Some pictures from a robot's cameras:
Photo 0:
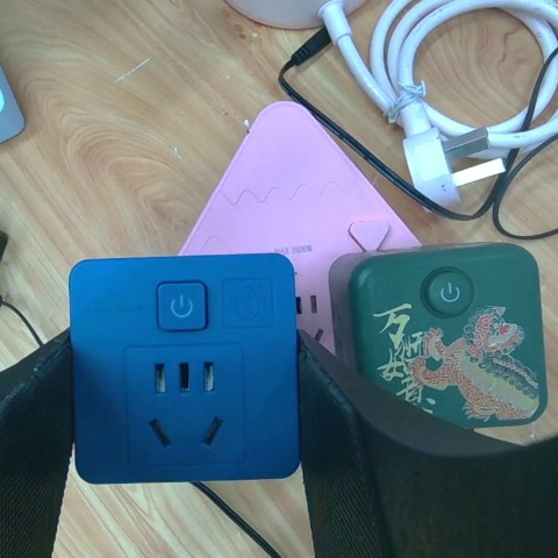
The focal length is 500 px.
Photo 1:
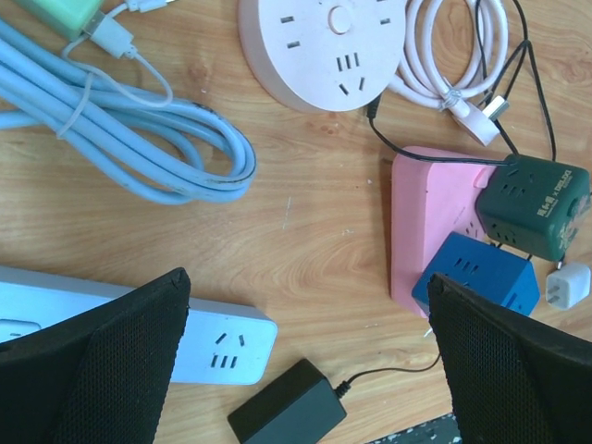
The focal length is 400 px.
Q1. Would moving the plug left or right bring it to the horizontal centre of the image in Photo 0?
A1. right

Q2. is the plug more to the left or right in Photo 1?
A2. right

